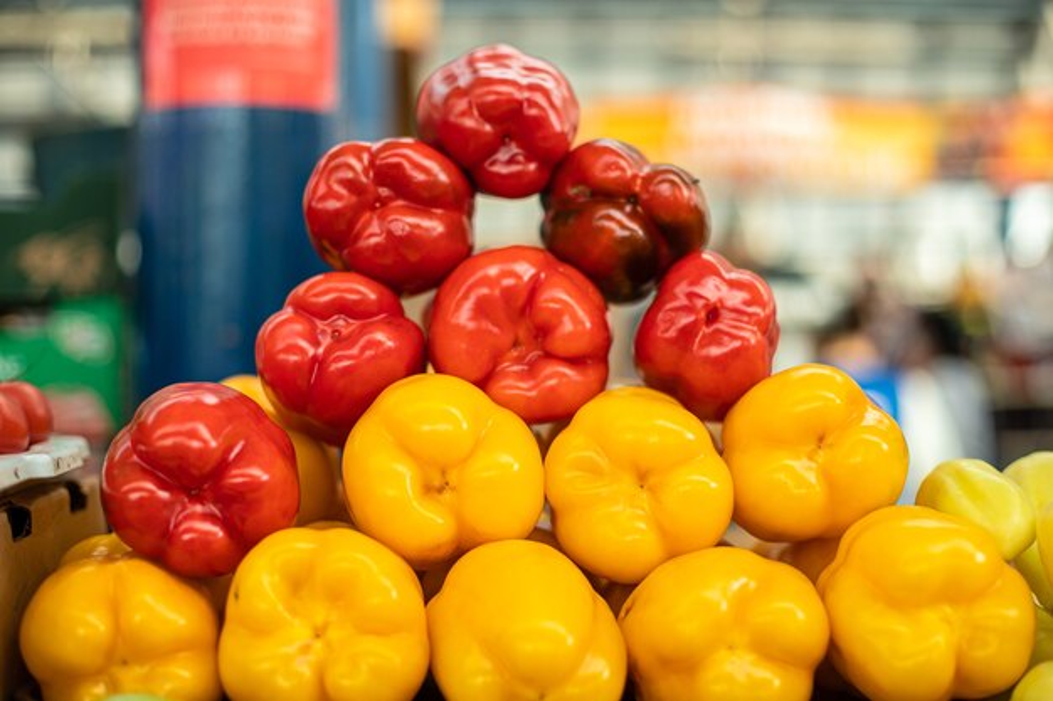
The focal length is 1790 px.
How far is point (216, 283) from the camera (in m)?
1.111
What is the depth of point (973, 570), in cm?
75.2
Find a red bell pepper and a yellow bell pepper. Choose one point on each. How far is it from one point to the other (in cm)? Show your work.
Red bell pepper: pixel (199, 479), depth: about 76.7 cm
Yellow bell pepper: pixel (441, 471), depth: about 77.6 cm
Offset across the image: about 10.3 cm
Depth offset = 77.6 - 76.7 = 0.9 cm
Straight-line distance = sqrt(offset across the image^2 + depth offset^2) = sqrt(10.3^2 + 0.9^2) = 10.3 cm
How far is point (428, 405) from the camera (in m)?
0.773
